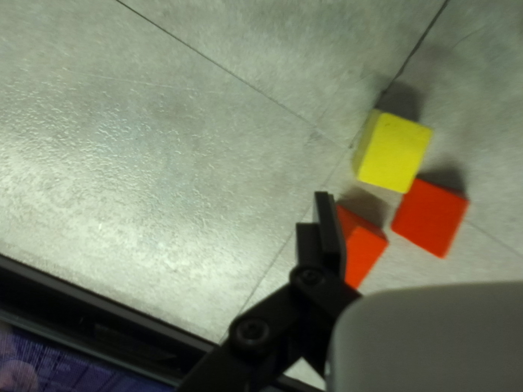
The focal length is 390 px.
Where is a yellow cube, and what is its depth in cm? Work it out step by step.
Location: (396, 154)
Opposite edges: (378, 187), (402, 117)
Span in the image = √((402 − 378)² + (187 − 117)²) = 74 px
Physical span ≈ 4.0 cm
Depth = focal length × physical span ÷ span in the image = 390 × 4.0 ÷ 74 = 21.1 cm
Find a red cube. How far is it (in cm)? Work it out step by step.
Location: (431, 217)
Opposite edges: (400, 203), (457, 229)
Span in the image = √((457 − 400)² + (229 − 203)²) = 63 px
Physical span ≈ 4.0 cm
Depth = focal length × physical span ÷ span in the image = 390 × 4.0 ÷ 63 = 24.8 cm
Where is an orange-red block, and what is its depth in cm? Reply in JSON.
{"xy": [363, 246], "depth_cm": 23.4}
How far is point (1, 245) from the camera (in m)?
0.240
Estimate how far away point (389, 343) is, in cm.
7.0
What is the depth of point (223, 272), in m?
0.263
